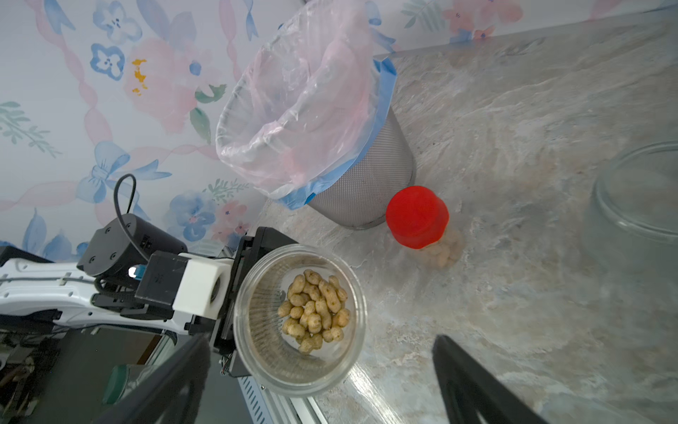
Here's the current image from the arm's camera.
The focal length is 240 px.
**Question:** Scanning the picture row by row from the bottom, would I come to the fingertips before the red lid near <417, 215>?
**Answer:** Yes.

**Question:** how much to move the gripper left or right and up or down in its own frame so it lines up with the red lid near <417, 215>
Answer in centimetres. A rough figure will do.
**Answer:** Shift 11cm right and 4cm down.

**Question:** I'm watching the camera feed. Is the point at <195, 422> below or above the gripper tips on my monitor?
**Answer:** In the photo, the point at <195, 422> is below the gripper tips.

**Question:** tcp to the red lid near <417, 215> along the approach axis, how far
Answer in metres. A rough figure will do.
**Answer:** Around 0.19m forward.

